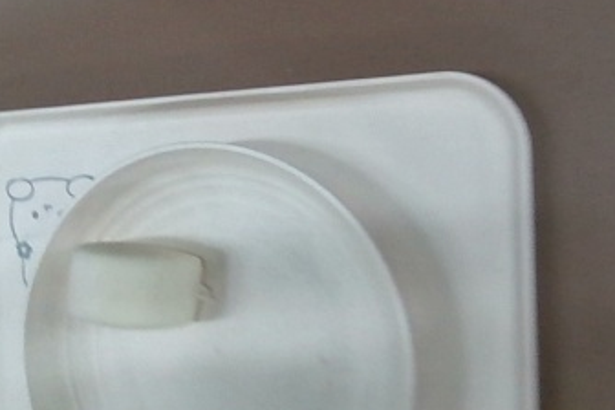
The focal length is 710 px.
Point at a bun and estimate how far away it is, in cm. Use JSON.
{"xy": [141, 286], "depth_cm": 32.3}
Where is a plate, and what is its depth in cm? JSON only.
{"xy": [218, 396], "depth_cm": 34.2}
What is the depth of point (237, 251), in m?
0.339
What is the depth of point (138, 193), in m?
0.353
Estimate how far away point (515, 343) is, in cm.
29.5
